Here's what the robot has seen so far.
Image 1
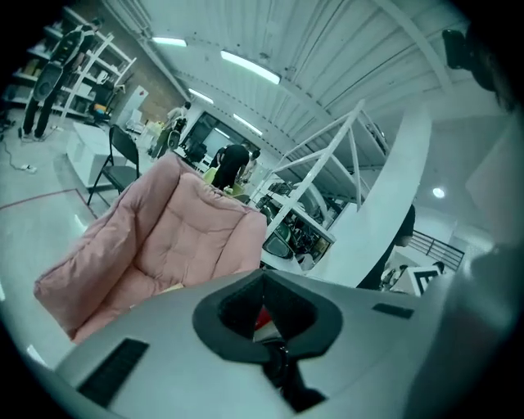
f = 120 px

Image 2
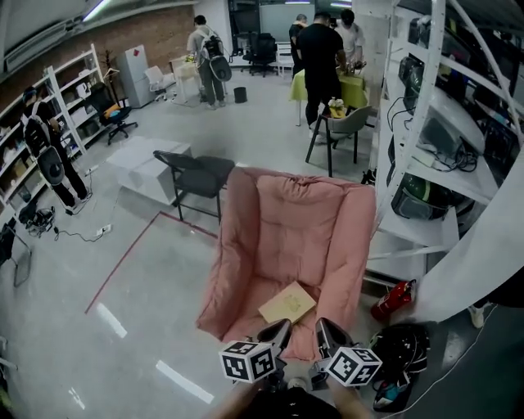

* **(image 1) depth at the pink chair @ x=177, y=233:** 51 centimetres
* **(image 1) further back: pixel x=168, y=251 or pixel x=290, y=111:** Pixel x=290, y=111
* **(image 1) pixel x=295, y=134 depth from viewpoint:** 344 centimetres
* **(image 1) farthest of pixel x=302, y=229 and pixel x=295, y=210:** Pixel x=302, y=229
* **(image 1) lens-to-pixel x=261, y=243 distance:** 62 centimetres
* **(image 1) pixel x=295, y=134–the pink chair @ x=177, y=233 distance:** 407 centimetres
